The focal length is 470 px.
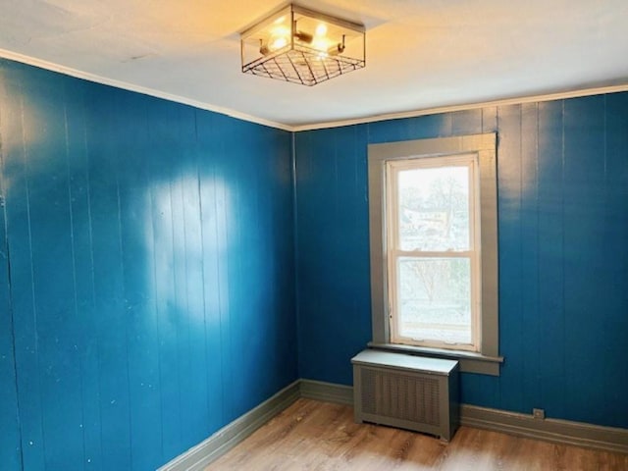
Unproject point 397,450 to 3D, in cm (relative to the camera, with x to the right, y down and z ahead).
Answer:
(57, 145, 316)

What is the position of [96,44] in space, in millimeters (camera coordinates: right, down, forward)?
(-917, -805, 1980)

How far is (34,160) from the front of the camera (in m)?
2.13

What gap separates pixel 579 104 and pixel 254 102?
2099 millimetres

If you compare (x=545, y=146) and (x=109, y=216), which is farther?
(x=545, y=146)

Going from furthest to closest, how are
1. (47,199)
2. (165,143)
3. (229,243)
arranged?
(229,243) > (165,143) > (47,199)

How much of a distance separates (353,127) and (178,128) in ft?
4.84

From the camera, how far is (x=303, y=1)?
1.64 metres

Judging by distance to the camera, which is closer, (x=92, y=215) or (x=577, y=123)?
(x=92, y=215)

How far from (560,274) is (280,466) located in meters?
2.24

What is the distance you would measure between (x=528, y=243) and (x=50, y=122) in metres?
2.95

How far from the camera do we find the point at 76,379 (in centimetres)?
230

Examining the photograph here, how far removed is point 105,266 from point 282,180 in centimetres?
179

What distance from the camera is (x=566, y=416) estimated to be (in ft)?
10.4

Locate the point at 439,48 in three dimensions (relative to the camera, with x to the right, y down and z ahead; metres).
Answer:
(0.57, -0.85, 2.15)

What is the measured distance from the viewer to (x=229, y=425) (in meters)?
3.29

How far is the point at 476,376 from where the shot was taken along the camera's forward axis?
11.3 feet

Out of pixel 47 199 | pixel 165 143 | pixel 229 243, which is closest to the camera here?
pixel 47 199

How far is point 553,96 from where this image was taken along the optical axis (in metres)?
3.06

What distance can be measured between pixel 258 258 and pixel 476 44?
2171 mm

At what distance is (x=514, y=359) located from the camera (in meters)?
3.31

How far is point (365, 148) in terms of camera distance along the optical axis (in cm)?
373

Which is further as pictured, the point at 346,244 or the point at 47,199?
the point at 346,244
